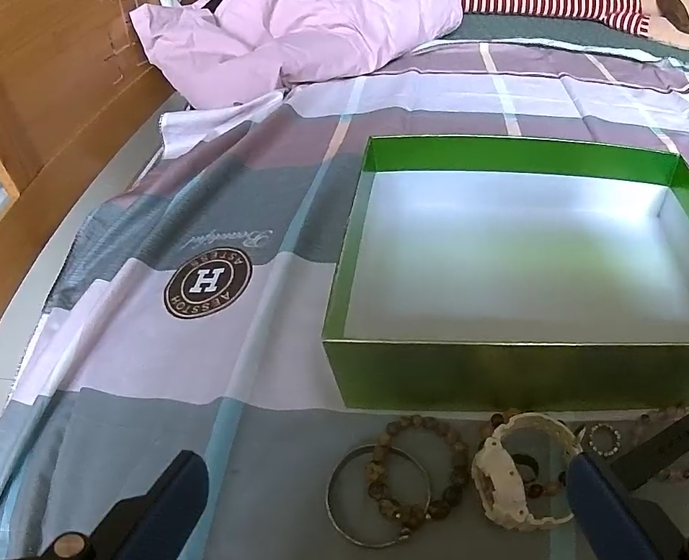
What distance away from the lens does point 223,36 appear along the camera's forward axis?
0.559 m

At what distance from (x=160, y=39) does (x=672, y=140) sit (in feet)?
2.322

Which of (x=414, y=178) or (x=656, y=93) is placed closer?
(x=414, y=178)

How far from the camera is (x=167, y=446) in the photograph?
263 millimetres

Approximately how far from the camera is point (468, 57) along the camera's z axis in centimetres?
65.5

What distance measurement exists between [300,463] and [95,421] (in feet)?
0.549

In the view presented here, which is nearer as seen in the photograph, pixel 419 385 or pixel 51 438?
pixel 419 385

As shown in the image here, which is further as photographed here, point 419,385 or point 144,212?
point 144,212

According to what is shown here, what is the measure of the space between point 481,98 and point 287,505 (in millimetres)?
527

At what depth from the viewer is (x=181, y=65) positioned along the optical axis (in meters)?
0.542

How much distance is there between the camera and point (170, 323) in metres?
0.340

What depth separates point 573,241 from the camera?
1.085 feet

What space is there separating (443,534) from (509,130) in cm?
43.4

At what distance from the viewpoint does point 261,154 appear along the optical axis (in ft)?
1.621

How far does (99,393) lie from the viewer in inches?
11.87

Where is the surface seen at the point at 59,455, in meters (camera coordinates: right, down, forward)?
(-0.218, 0.123, 0.264)

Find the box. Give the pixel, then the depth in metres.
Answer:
[552,368], 0.203 metres

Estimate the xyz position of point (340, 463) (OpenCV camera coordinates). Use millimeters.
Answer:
(-4, 105, 239)
